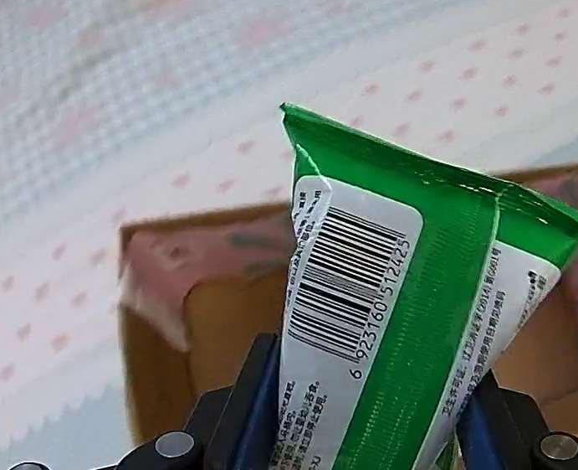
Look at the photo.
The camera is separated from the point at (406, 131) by 44.5 centimetres.
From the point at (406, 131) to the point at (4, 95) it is 43.4 centimetres.
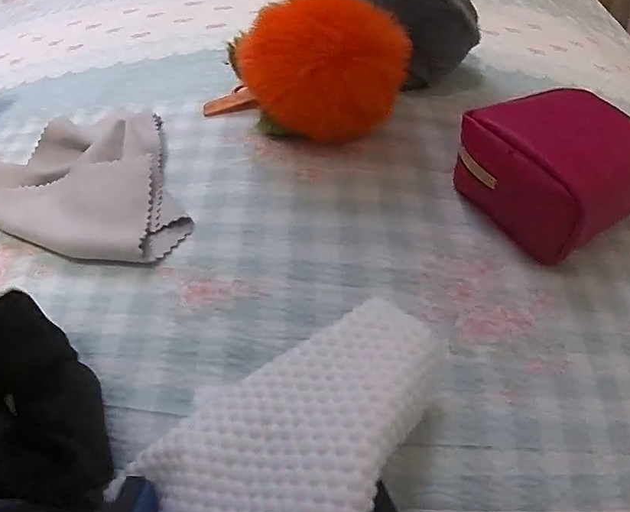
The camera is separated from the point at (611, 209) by 15.7 centimetres.
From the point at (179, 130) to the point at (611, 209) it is 19.4 centimetres.
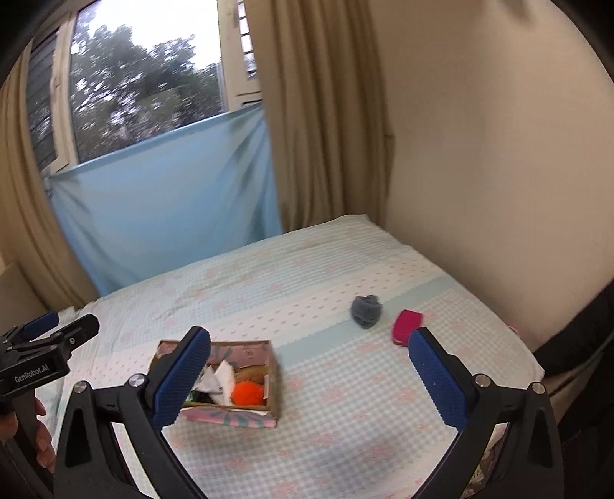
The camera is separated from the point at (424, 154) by 81.0 centimetres.
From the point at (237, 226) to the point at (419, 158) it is 92.6 centimetres.
